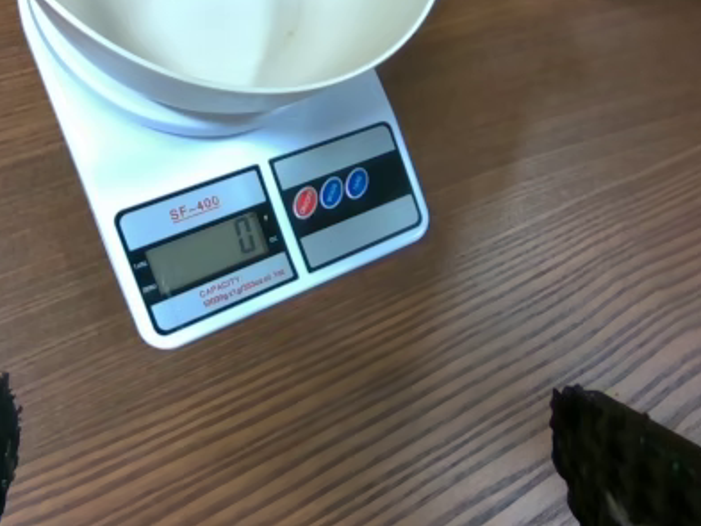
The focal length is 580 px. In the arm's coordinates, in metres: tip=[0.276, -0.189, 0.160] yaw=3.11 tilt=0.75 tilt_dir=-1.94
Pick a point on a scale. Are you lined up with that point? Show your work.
Scale: pixel (248, 202)
Going straight down, the gripper lands at: (181, 374)
Offset right in the picture ≈ 0.023 m
Offset up in the picture ≈ 0.075 m
Picture right, in the arm's axes = (cos(yaw), sin(yaw)) = (cos(3.11), sin(3.11)) = (-1.000, 0.032)
Picture up, in the arm's axes = (-sin(yaw), cos(yaw)) = (-0.032, -1.000)
Move = offset right * picture right + offset up * picture up = 0.023 * (-1.000, 0.032) + 0.075 * (-0.032, -1.000) = (-0.025, -0.074) m
Goal = tip + move = (0.276, -0.189) + (-0.025, -0.074) = (0.251, -0.263) m
Distance to move = sqrt((-0.025)^2 + (-0.074)^2) = 0.078 m
Lined up (within 0.02 m)? 0.078 >= 0.02, so no
